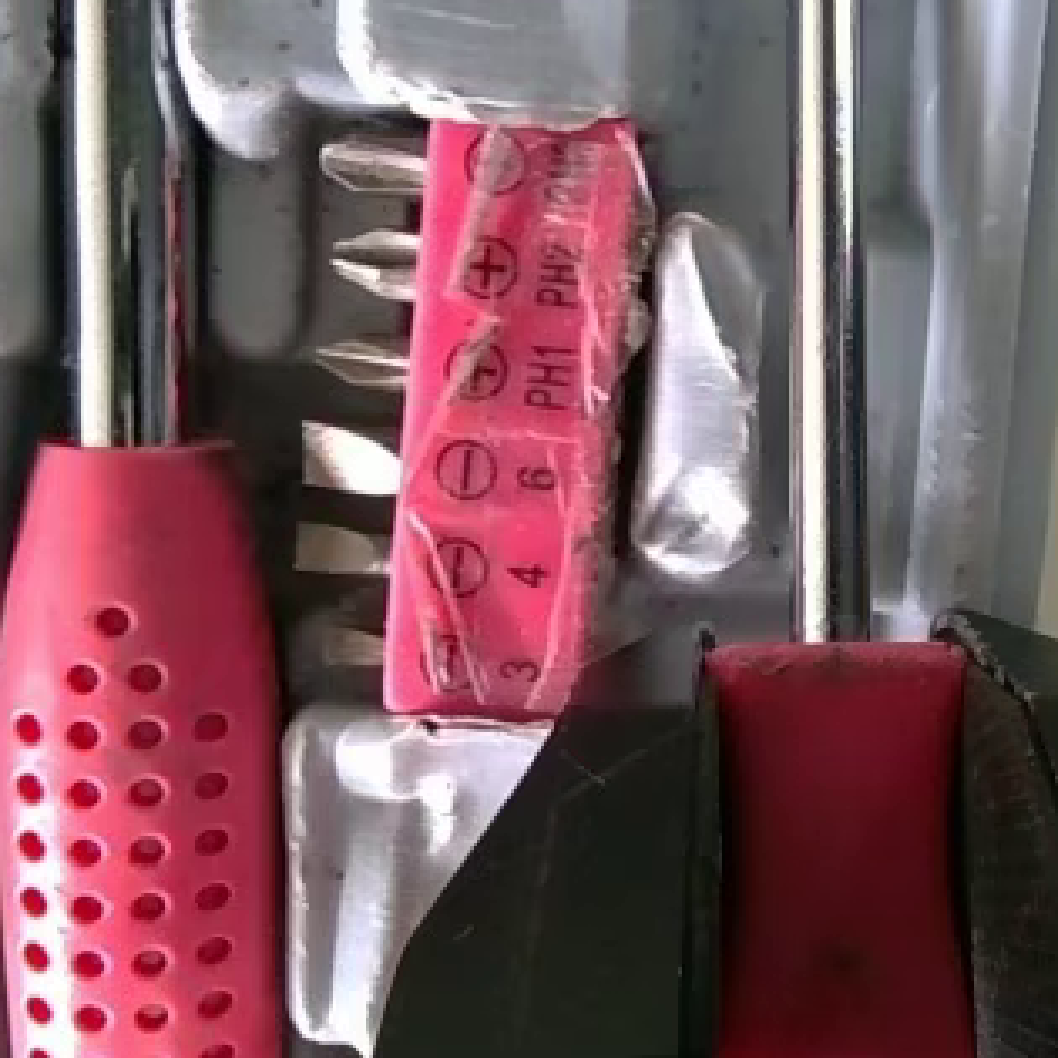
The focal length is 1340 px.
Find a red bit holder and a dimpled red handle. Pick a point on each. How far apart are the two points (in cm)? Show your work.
Red bit holder: at (539, 216), depth ≈ 10.0 cm
Dimpled red handle: at (136, 686), depth ≈ 10.3 cm
Gap across the image ≈ 4.8 cm
Depth gap = 10.3 − 10.0 = 0.3 cm
Total distance = √(gap across the image² + depth gap²) = √(4.8² + 0.3²) = 4.8 cm
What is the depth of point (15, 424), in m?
0.102
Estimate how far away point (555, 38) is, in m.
0.098
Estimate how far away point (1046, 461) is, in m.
0.106
